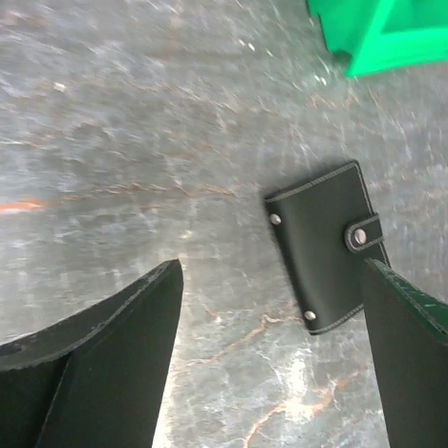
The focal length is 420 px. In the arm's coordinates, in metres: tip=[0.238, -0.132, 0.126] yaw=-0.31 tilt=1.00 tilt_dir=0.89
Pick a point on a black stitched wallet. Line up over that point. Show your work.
Black stitched wallet: at (325, 221)
Spot straight below the gripper: (176, 254)
Gap right in the image ≈ 0.100 m
Gap up in the image ≈ 0.022 m
Image right, in the arm's axes = (cos(yaw), sin(yaw)) = (cos(-0.31), sin(-0.31)) = (0.952, -0.305)
Image up, in the arm's axes = (-sin(yaw), cos(yaw)) = (0.305, 0.952)
Move = gap right × image right + gap up × image up = 0.100 × (0.952, -0.305) + 0.022 × (0.305, 0.952) = (0.102, -0.010) m
New position = tip + move = (0.238, -0.132) + (0.102, -0.010) = (0.340, -0.142) m
Length of the move = √(0.102² + (-0.010)²) = 0.102 m
Lined up to begin with (within 0.02 m)? 0.102 ≥ 0.02, so no
